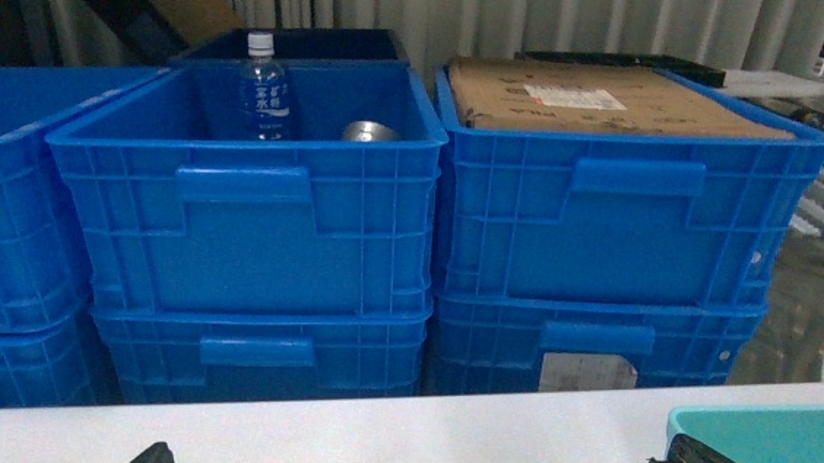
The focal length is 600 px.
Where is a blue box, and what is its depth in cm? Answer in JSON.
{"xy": [212, 221], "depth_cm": 48.3}
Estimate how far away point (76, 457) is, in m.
0.454
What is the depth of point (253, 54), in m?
0.712
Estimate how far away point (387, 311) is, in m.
0.531
